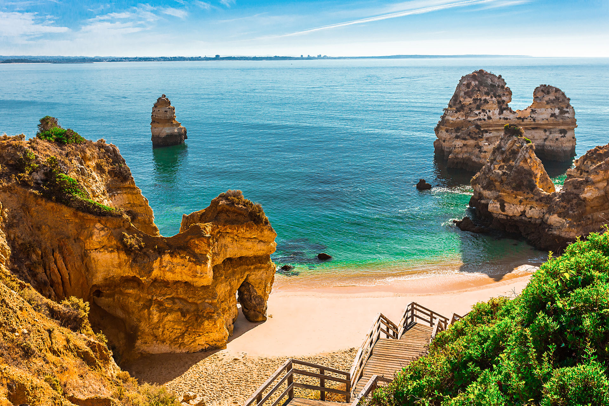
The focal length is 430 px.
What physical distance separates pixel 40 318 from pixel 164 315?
7.81 meters

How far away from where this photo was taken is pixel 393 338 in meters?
20.8

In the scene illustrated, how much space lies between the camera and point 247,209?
24609 millimetres

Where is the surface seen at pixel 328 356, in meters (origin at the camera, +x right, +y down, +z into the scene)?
(1.32, 8.49, 23.73)

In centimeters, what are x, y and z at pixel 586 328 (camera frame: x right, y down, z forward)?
(592, 263, 904)

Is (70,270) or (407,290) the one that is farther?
(407,290)

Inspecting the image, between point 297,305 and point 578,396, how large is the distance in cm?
2394

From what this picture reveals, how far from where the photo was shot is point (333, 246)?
4362 cm

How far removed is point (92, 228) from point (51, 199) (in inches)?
84.6

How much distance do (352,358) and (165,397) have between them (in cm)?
1096

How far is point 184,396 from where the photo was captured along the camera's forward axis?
18594 millimetres

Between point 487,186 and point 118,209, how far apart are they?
38.2m

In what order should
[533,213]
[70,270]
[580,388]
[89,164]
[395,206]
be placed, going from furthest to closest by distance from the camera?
[395,206] > [533,213] > [89,164] > [70,270] > [580,388]

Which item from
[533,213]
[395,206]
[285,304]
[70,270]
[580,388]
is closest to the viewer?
[580,388]

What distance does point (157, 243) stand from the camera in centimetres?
2123

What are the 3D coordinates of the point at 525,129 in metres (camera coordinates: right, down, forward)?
(37.16, -12.39, 72.31)

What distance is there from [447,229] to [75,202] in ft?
126

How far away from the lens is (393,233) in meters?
46.8

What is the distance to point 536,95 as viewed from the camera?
7050cm

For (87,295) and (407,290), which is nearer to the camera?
(87,295)

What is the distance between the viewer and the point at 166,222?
49.8m

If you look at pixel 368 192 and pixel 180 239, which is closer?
pixel 180 239

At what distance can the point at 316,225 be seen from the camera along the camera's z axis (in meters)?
49.1
